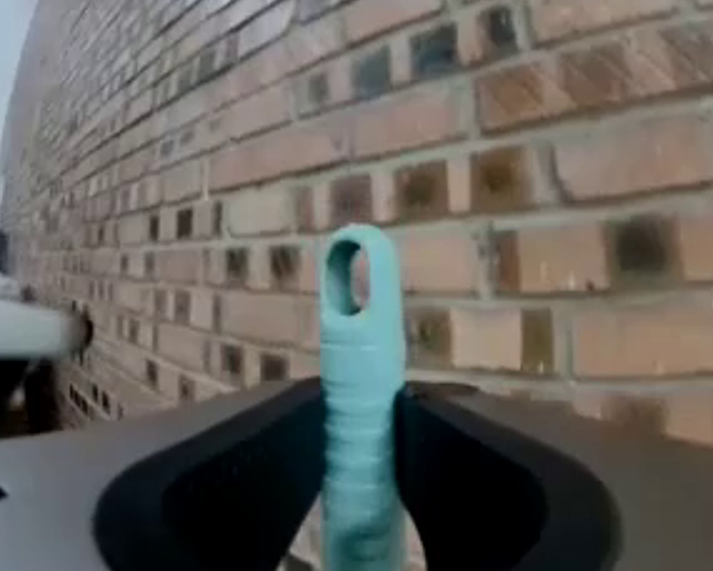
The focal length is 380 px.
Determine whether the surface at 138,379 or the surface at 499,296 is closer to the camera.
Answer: The surface at 499,296
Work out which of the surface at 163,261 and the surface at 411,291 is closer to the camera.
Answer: The surface at 411,291
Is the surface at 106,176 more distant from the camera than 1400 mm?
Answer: No
